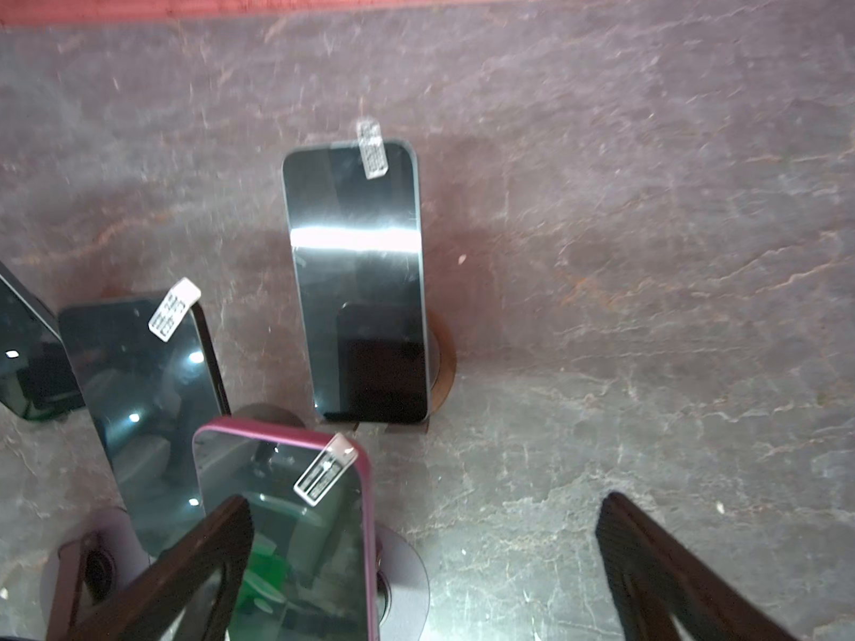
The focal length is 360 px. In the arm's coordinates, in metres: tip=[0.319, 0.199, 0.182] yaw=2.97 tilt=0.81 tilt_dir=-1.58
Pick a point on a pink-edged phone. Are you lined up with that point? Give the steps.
Pink-edged phone: pixel (306, 597)
Spot straight below the gripper: (456, 470)
Error right in the picture: about -0.053 m
Error up in the picture: about -0.036 m
Picture right, in the arm's axes = (cos(yaw), sin(yaw)) = (cos(2.97), sin(2.97)) = (-0.985, 0.171)
Picture up, in the arm's axes = (-sin(yaw), cos(yaw)) = (-0.171, -0.985)
Move = error right * picture right + error up * picture up = -0.053 * (-0.985, 0.171) + (-0.036) * (-0.171, -0.985) = (0.058, 0.026) m
Target = tip + move = (0.319, 0.199) + (0.058, 0.026) = (0.377, 0.225) m
Distance to move = sqrt(0.058^2 + 0.026^2) = 0.064 m
Lined up (within 0.02 m)? 0.064 >= 0.02, so no
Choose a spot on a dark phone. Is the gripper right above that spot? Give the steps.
Dark phone: pixel (352, 217)
Spot straight below the gripper: (456, 470)
Error right in the picture: about -0.041 m
Error up in the picture: about 0.120 m
Picture right, in the arm's axes = (cos(yaw), sin(yaw)) = (cos(2.97), sin(2.97)) = (-0.985, 0.171)
Picture up, in the arm's axes = (-sin(yaw), cos(yaw)) = (-0.171, -0.985)
Move = error right * picture right + error up * picture up = -0.041 * (-0.985, 0.171) + 0.120 * (-0.171, -0.985) = (0.020, -0.125) m
Target = tip + move = (0.319, 0.199) + (0.020, -0.125) = (0.339, 0.074) m
Distance to move = sqrt(0.020^2 + (-0.125)^2) = 0.127 m
Lined up (within 0.02 m)? 0.127 >= 0.02, so no
